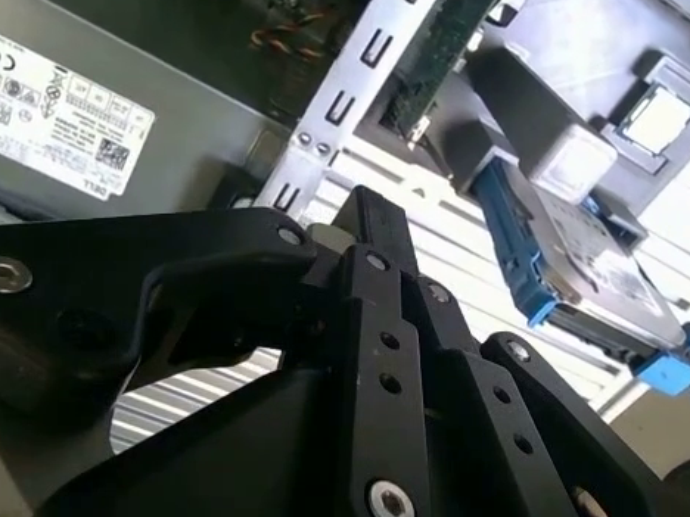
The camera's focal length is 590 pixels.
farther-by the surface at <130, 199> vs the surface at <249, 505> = 6 inches.
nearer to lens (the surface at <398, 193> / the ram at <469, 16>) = The ram at <469, 16>.
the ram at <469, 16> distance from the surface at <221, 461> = 10 inches.
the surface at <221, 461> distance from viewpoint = 3 inches.
